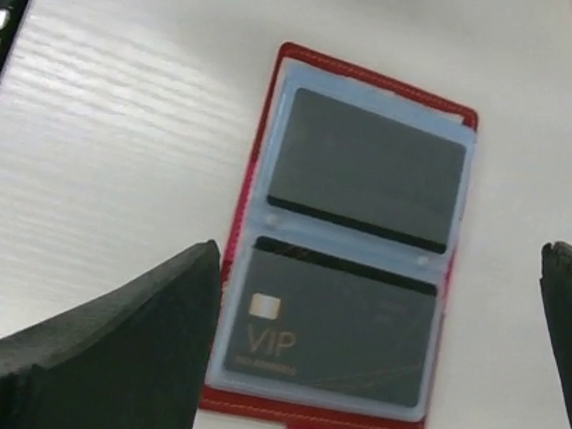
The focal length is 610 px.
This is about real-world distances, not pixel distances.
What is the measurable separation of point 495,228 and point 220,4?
0.548 feet

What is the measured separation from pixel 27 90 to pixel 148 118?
0.147 feet

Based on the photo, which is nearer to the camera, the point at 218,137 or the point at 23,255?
the point at 23,255

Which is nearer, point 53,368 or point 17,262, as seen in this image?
point 53,368

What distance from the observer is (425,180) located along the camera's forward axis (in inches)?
10.73

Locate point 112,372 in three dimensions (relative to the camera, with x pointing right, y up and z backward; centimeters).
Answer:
(-2.4, -2.3, -9.4)

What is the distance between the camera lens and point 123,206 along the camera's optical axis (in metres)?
0.251

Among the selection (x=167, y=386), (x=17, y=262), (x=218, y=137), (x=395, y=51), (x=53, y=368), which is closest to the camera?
(x=53, y=368)

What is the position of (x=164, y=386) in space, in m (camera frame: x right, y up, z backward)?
(-0.021, -0.031, -0.114)

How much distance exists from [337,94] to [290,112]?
0.94 inches

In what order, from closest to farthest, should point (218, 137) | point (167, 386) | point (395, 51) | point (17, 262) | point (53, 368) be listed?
point (53, 368) → point (167, 386) → point (17, 262) → point (218, 137) → point (395, 51)

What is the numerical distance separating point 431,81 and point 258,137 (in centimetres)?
9.3

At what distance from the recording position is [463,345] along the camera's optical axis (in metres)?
0.277

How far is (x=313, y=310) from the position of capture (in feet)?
0.827

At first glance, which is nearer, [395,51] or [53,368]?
[53,368]

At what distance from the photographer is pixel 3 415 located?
2.75 inches

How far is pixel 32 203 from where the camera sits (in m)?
0.244

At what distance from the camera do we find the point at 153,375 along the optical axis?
0.108 meters

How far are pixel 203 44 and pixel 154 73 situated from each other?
25mm

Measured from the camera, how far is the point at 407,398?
0.844ft

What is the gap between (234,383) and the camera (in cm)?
24.1

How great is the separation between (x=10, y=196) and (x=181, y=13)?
3.95 inches

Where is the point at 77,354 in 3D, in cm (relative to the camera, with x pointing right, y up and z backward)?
(-2.7, -1.8, -8.7)
